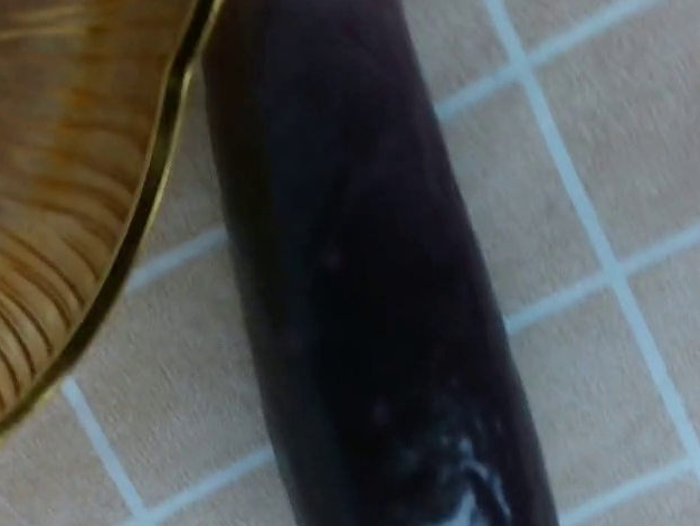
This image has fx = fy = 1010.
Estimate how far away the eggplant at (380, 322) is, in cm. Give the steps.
Physical span ≈ 3.9 cm
Endpoints: (253, 360), (492, 290)
Apparent span = sqrt((492 - 253)^2 + (360 - 290)^2) = 249 px
Depth = focal length * physical span / apparent span = 1010 * 3.9 / 249 = 15.8 cm
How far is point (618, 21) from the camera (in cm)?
16.8
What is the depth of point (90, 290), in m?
0.140
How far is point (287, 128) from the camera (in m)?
0.145
